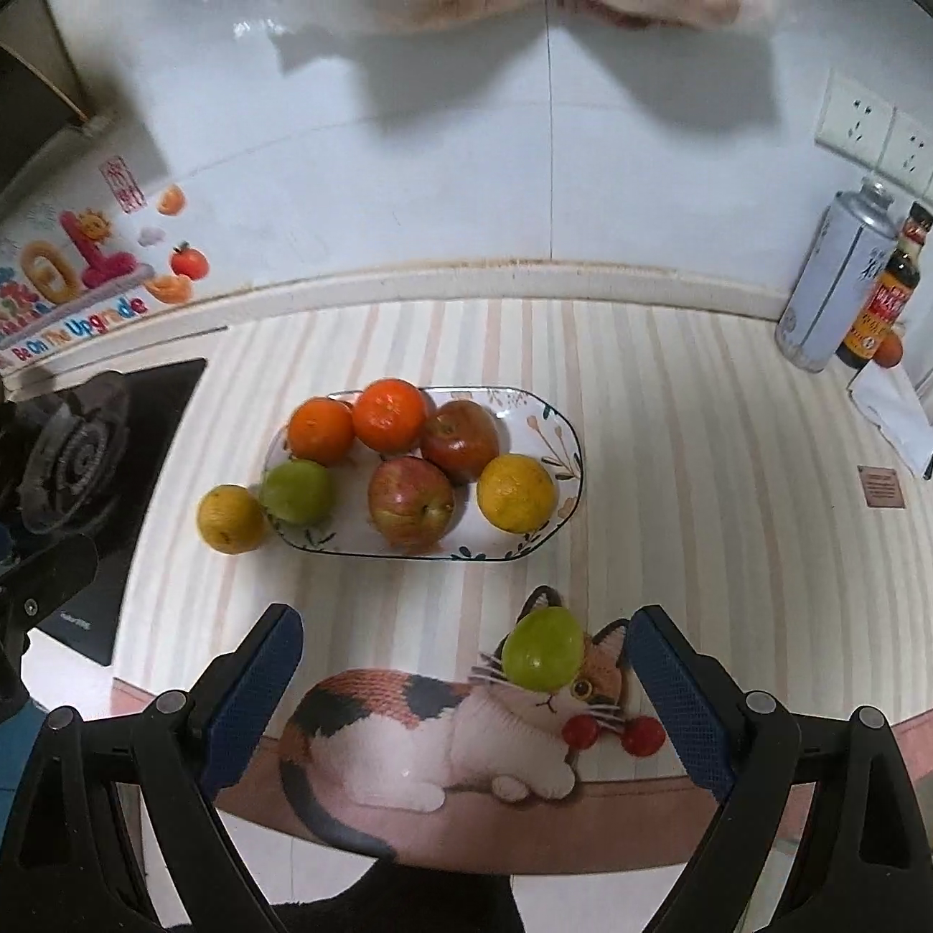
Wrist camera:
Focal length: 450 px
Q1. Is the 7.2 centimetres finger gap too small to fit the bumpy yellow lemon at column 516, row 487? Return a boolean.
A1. false

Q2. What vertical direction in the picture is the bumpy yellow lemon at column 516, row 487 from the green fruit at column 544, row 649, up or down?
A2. up

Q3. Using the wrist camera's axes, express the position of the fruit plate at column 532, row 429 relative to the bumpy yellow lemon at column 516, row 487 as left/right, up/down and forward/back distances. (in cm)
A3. right: 2.3 centimetres, up: 5.0 centimetres and forward: 7.3 centimetres

